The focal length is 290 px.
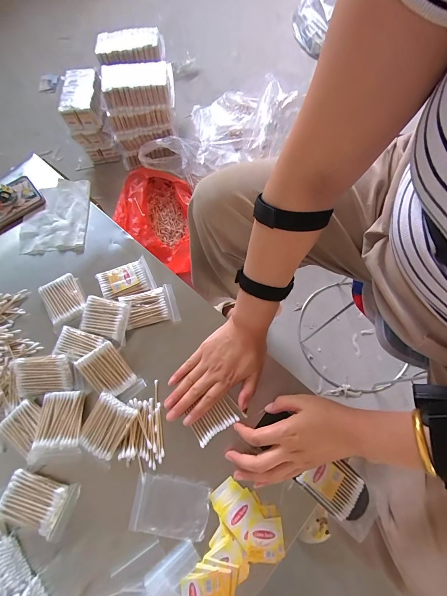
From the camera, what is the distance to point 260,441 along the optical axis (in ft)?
1.156

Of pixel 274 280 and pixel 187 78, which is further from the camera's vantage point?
pixel 187 78

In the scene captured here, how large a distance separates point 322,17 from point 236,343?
4.955 ft

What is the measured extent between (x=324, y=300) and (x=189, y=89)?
111.8 centimetres

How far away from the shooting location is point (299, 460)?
1.142 feet

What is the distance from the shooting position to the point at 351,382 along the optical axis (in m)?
0.854

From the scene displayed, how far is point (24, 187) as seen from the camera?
0.537 meters

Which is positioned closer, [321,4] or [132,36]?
[132,36]

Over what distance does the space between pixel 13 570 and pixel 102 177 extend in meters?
1.139

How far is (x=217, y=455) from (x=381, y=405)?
0.634 meters

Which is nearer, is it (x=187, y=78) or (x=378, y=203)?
(x=378, y=203)

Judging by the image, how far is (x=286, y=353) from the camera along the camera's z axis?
90.3 centimetres

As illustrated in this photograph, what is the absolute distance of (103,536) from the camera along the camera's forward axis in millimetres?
425

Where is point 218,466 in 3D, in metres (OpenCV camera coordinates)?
(-0.008, 0.235, 0.398)

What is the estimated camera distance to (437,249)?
29.2cm

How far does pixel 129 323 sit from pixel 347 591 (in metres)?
1.650

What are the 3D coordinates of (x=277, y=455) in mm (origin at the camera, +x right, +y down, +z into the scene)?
(65, 191, 347)

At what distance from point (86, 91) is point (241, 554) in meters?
1.253

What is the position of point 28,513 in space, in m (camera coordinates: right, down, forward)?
(-0.245, 0.270, 0.359)

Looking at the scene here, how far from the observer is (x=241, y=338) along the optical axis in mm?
411

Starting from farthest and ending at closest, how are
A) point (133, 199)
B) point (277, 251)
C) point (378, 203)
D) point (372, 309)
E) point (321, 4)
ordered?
point (321, 4), point (133, 199), point (372, 309), point (378, 203), point (277, 251)

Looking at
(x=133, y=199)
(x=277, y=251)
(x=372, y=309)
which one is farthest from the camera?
(x=133, y=199)

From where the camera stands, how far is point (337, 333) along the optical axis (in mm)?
903
